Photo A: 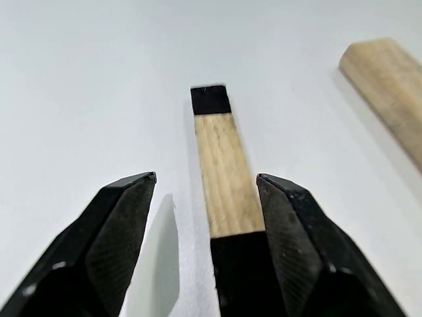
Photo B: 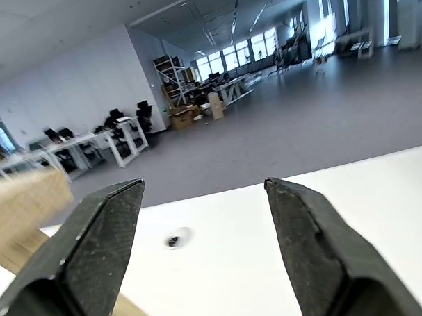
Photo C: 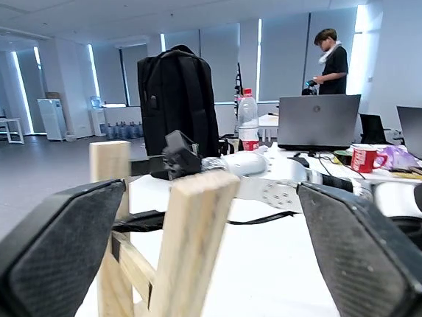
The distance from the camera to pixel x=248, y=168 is 28.5 centimetres.
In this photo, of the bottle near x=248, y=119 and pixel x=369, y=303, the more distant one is the bottle near x=248, y=119.
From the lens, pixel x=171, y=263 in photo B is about 33.5 centimetres away.
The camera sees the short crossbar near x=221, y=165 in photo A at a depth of 11.7 centimetres.
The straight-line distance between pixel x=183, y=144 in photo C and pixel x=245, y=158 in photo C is 9.1 centimetres.
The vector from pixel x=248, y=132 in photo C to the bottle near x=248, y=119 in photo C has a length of 5.1 centimetres.
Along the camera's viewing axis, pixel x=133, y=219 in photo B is 8.8 centimetres out.
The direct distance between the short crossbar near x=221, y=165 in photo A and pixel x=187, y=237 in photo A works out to 4.5 centimetres.
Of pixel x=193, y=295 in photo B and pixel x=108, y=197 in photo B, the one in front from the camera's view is pixel x=108, y=197 in photo B.
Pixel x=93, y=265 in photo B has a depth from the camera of 5.7 centimetres.
